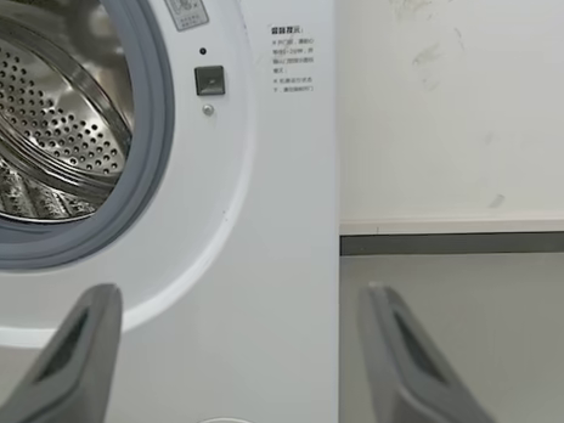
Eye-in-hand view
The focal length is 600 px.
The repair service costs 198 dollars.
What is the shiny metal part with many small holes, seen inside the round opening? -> A washing machine drum
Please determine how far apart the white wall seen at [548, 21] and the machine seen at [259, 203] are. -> 710 mm
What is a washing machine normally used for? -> Washing clothes and other laundry
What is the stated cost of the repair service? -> The repair service costs 198 dollars.
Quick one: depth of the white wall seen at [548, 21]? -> 984 mm
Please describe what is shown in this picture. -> The picture shows the front of a white front-loading washing machine with its metal drum visible, beside a pale, marked wall, with two grey gripper fingers at the lower edge.
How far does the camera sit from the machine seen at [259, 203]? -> 488 mm
